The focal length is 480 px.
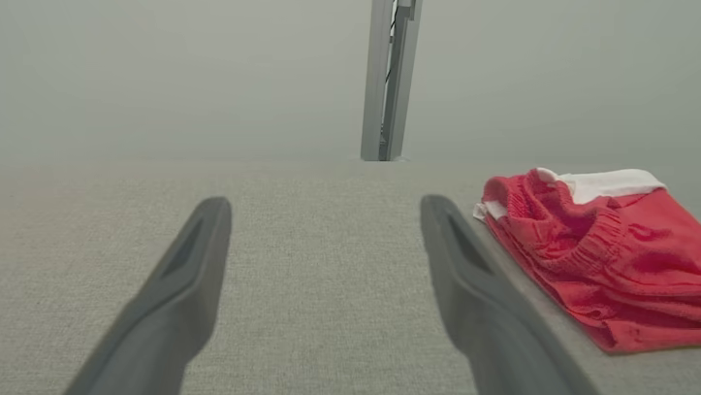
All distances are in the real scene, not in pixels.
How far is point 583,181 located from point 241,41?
0.516m

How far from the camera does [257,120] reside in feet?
2.463

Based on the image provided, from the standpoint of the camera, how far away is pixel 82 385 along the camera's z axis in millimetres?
61

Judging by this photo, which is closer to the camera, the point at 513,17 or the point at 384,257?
the point at 384,257

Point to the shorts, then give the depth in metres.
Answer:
(643, 263), 0.277 metres

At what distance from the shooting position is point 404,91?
0.760m

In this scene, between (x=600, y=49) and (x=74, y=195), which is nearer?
(x=74, y=195)

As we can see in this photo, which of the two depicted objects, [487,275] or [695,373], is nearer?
[487,275]

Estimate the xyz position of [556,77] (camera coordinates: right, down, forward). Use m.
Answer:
(0.330, -0.194, 0.764)

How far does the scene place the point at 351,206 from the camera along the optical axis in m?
0.399

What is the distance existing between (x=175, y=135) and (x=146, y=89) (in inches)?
3.23

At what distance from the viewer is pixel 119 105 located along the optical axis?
2.360 feet

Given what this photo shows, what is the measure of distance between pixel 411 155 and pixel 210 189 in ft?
1.513

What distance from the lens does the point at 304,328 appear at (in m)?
0.270

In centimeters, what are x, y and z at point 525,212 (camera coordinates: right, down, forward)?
(11.8, 0.9, 32.7)

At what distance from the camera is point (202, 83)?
2.344 ft

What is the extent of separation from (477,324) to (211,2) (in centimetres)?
69.0

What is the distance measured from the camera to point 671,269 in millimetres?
282
